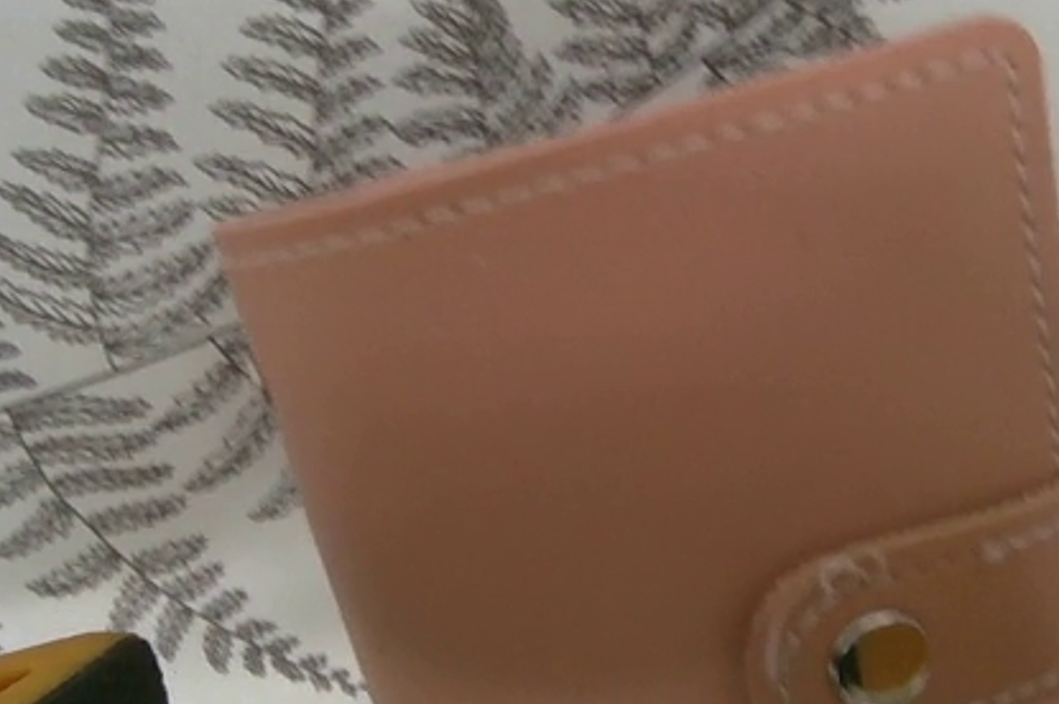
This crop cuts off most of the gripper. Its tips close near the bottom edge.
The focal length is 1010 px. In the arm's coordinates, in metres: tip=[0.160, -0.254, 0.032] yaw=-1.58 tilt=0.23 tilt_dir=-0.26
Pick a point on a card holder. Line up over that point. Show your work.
Card holder: at (685, 508)
Where the gripper would land: (641, 669)
Offset right in the picture ~ 0.004 m
Offset up in the picture ~ 0.017 m
Picture right, in the arm's axes = (cos(yaw), sin(yaw)) = (cos(-1.58), sin(-1.58)) = (-0.009, -1.000)
Picture up, in the arm's axes = (-sin(yaw), cos(yaw)) = (1.000, -0.009)
Move = offset right * picture right + offset up * picture up = 0.004 * (-0.009, -1.000) + 0.017 * (1.000, -0.009) = (0.017, -0.004) m
Target = tip + move = (0.160, -0.254) + (0.017, -0.004) = (0.177, -0.258) m
Distance to move = sqrt(0.017**2 + (-0.004)**2) = 0.017 m
Lined up before moving (within 0.02 m)? 0.017 < 0.02, so yes
